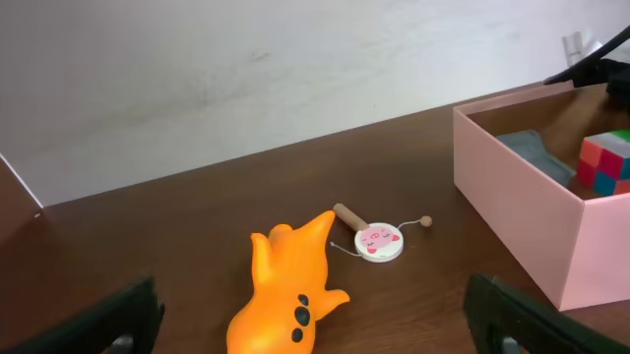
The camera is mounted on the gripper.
From what the wrist cam shows, up or down to be dead-on the yellow toy?

Down.

Looking at this frame, how far are the fingertips from the multicoloured two-by-two puzzle cube? I need it in cm.

29.3 cm.

How much approach distance remains between the fingertips and the yellow toy? I need it in cm.

7.9 cm.

Give the horizontal offset in the image from the fingertips to the yellow toy. I need it in cm.

Left 2.9 cm.

